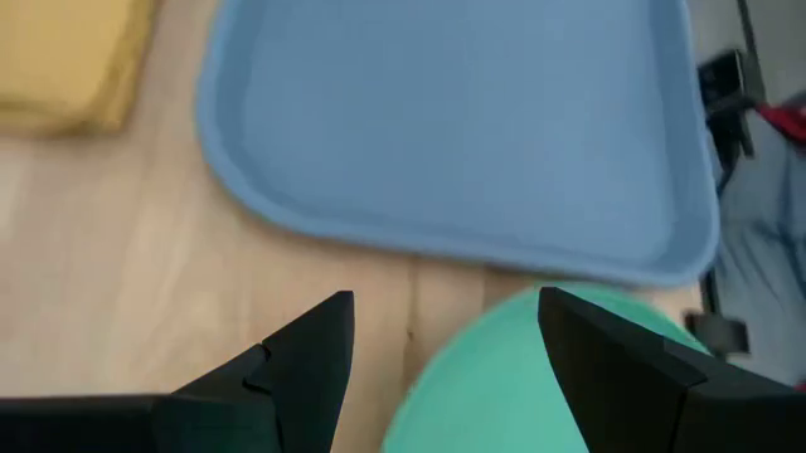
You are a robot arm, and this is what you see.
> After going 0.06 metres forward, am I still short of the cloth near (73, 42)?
Yes
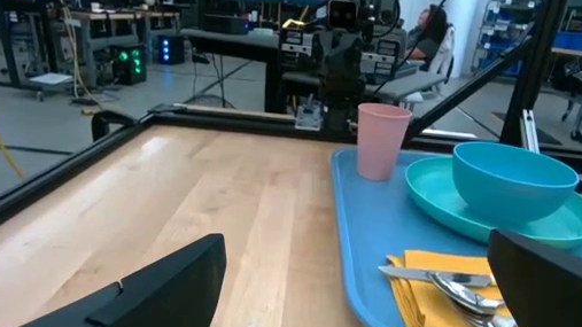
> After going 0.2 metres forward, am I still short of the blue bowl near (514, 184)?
Yes
